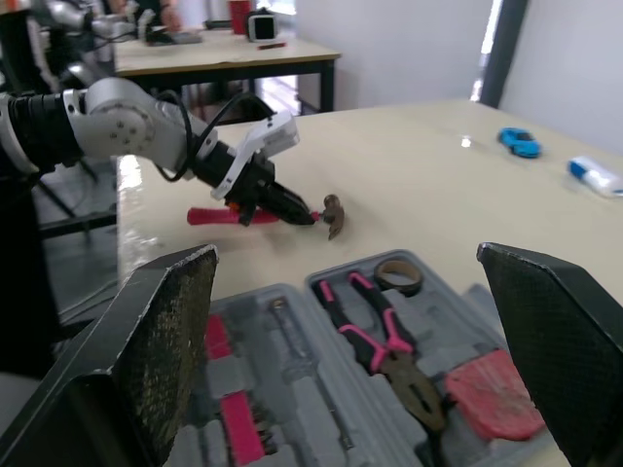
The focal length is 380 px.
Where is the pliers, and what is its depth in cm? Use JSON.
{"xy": [390, 359], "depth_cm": 27.8}
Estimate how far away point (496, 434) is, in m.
0.230
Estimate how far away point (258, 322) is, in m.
0.315
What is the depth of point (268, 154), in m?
0.388
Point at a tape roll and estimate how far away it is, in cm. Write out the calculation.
Position in the image: (396, 274)
Edge pixels: (375, 269), (421, 283)
Size in pixels = sqrt((421 - 375)^2 + (283 - 269)^2) = 48 px
Physical size ≈ 4.4 cm
Depth = focal length * physical size / size in pixels = 380 * 4.4 / 48 = 34.8 cm
